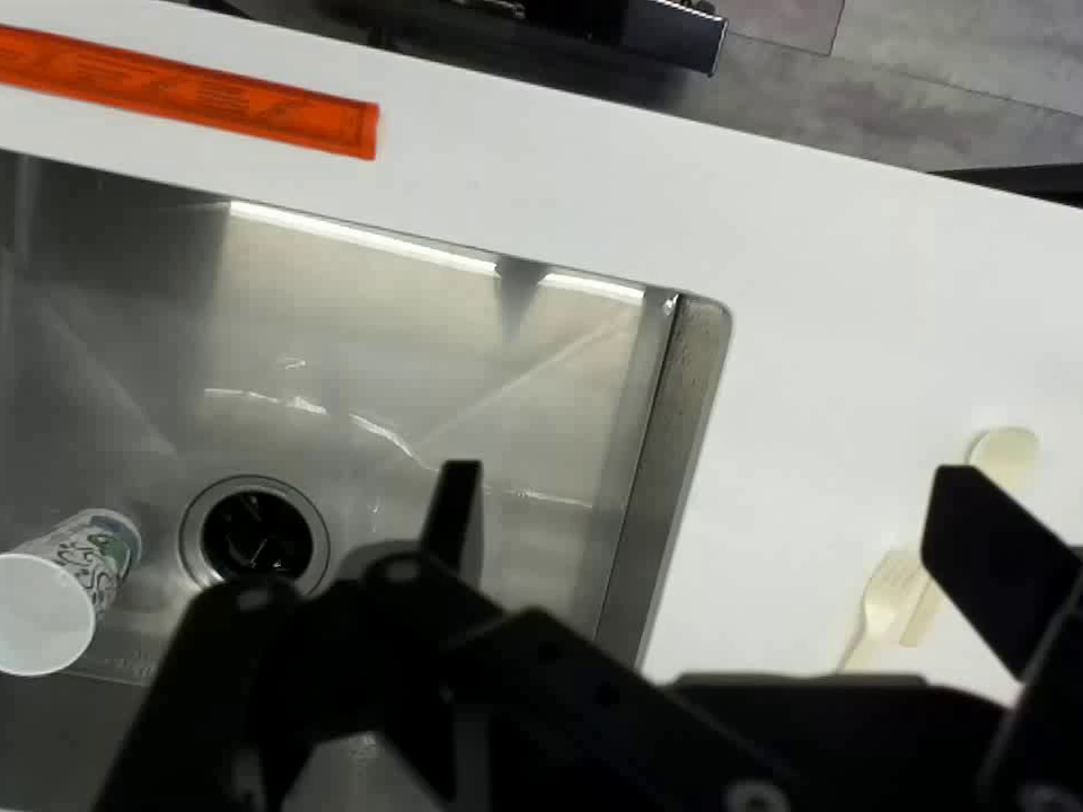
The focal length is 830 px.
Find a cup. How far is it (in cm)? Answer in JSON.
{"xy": [34, 596], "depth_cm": 53.3}
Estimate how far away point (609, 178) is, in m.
0.41
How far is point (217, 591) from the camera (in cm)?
10.9
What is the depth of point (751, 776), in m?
0.07
